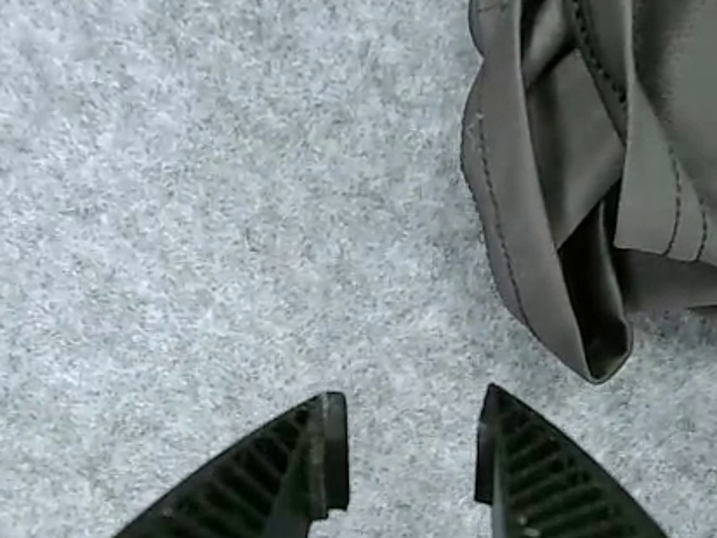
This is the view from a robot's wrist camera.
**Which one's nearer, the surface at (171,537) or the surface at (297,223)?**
the surface at (171,537)

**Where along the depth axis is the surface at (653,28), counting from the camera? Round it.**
~6 inches

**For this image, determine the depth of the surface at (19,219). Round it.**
~9 inches

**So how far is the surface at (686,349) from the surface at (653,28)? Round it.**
~4 inches

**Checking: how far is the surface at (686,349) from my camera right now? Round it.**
~9 inches

